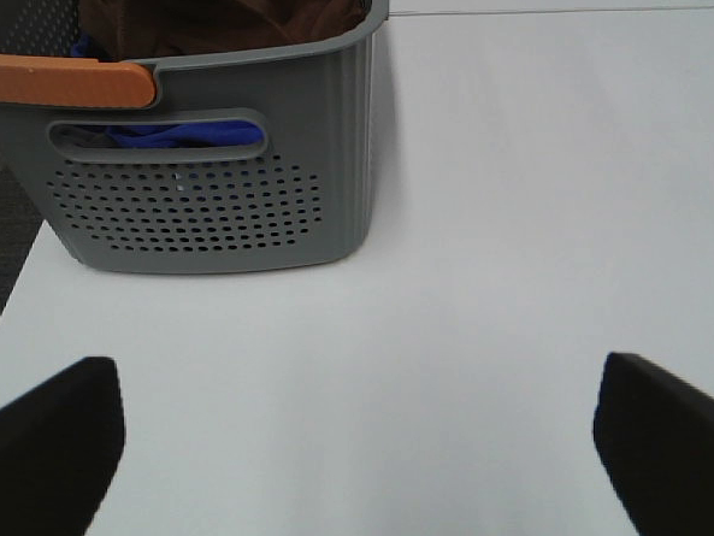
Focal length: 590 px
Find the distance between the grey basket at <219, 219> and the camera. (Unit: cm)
39.4
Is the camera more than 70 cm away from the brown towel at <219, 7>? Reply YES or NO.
NO.
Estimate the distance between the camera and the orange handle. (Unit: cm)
29.5
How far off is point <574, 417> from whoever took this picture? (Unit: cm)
37.5
